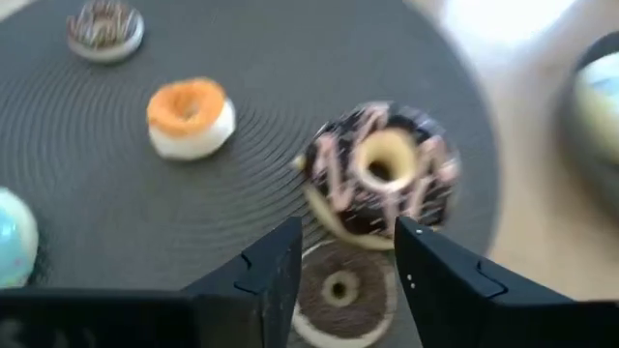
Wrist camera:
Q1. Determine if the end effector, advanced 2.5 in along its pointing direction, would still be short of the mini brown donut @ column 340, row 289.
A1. No.

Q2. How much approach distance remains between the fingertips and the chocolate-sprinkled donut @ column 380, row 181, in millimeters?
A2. Roughly 50 mm ahead of the tips.

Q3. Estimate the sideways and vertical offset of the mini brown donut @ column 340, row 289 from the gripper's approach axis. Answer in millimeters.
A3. Move the gripper 4 mm right and 50 mm down.

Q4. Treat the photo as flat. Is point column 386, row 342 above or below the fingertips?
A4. In the photo, point column 386, row 342 is below the fingertips.

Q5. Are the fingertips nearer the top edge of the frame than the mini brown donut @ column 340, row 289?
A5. Yes.

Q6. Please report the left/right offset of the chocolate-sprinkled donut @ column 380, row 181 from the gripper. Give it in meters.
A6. Maybe 0.024 m right.

